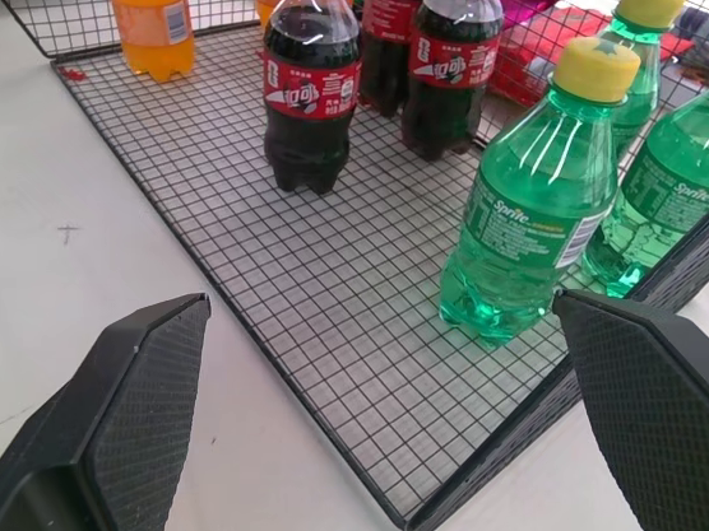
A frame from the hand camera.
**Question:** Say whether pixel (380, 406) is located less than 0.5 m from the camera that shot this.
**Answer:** yes

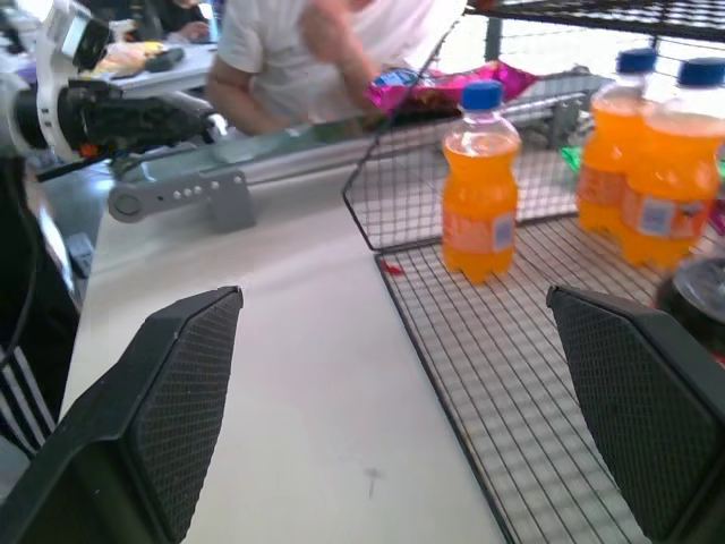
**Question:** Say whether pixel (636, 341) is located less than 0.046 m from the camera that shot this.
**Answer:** no

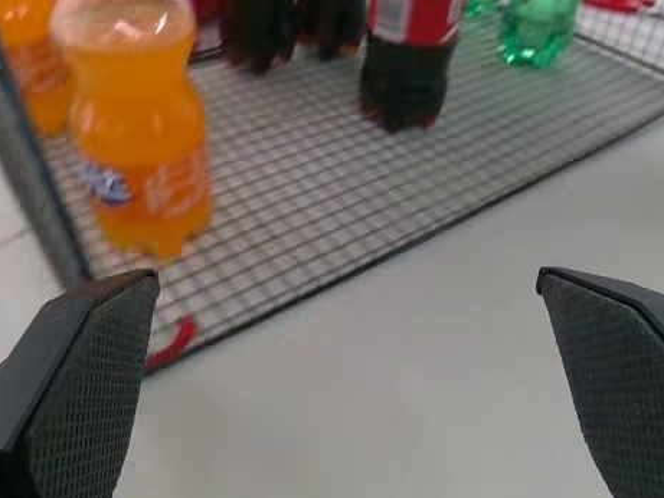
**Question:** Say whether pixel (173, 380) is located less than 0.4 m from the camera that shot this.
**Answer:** yes

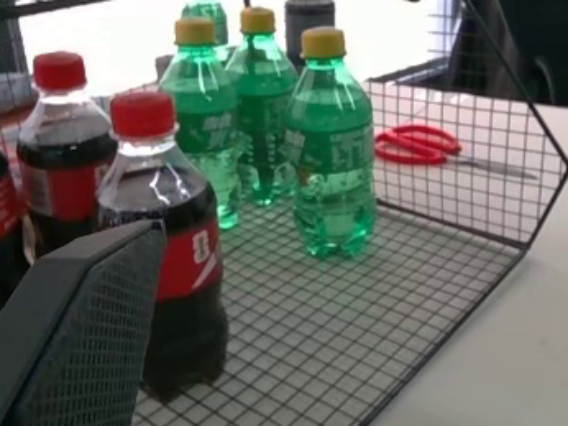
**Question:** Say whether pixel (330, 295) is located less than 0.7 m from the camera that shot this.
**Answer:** yes

